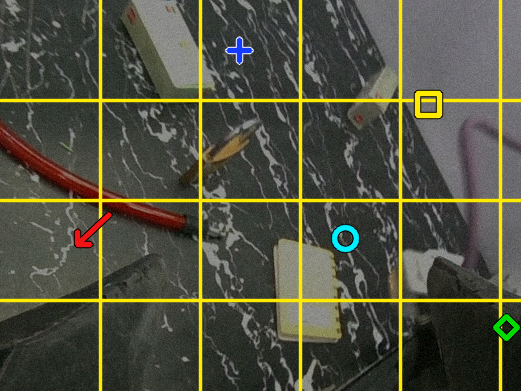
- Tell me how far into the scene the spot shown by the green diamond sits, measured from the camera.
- Somewhere near 3.4 inches.
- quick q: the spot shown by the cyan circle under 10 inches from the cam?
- No
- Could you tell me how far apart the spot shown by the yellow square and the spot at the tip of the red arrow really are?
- Just about 27.1 inches.
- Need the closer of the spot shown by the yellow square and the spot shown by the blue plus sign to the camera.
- That would be the spot shown by the blue plus sign.
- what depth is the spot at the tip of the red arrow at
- Somewhere near 14.7 inches.
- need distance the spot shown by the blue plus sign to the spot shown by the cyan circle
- About 11.4 inches, straight-line.
